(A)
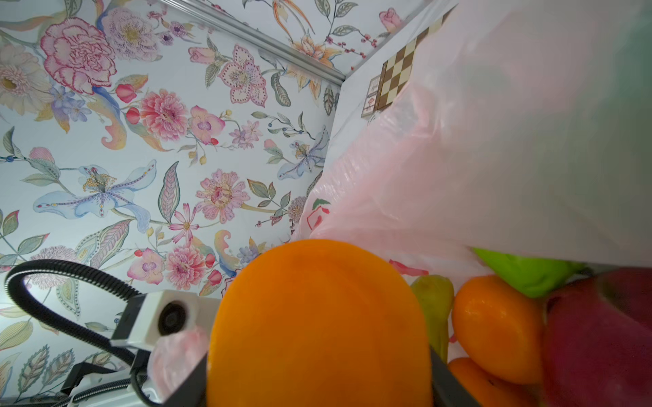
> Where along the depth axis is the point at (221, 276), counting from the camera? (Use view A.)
Roughly 27.7 inches.
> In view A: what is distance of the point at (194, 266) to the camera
Depth: 26.6 inches.
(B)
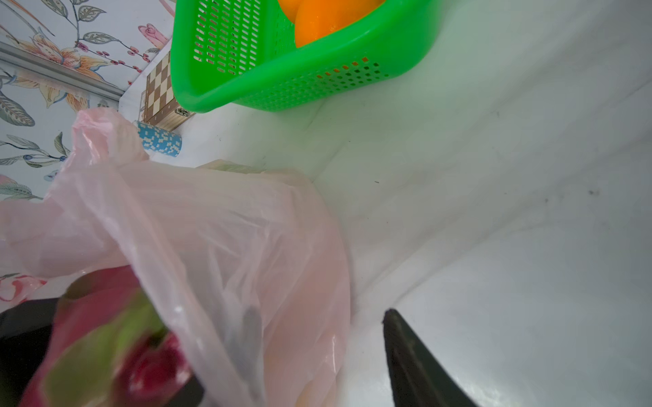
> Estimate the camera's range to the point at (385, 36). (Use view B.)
I'd estimate 4.5 inches.
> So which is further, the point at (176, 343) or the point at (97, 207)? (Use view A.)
The point at (97, 207), it's more distant.
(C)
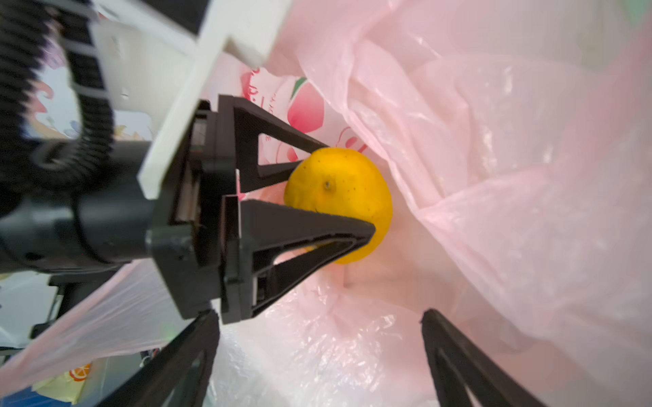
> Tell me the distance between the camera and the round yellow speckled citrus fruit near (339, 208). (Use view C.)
I'd say 5.3 inches.
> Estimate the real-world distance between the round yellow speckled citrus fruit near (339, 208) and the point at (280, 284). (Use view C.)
About 2.0 inches, straight-line.
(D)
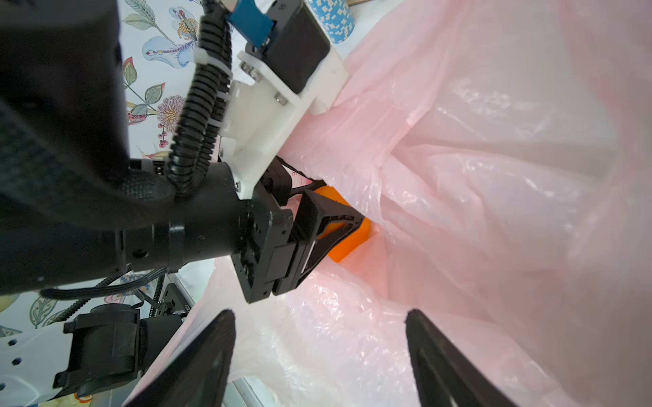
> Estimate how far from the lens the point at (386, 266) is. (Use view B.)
Around 7.2 inches.
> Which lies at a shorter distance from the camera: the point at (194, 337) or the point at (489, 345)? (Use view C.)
The point at (194, 337) is closer.
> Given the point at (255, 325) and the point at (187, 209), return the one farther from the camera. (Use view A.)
The farther one is the point at (187, 209).
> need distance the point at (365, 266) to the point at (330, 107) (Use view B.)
5.9 inches or so.
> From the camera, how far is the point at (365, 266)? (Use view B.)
It's roughly 7.6 inches from the lens.
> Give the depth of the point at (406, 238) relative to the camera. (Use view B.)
Close to 7.0 inches.
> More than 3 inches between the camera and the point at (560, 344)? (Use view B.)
Yes.
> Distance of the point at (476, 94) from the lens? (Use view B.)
6.4 inches, roughly.
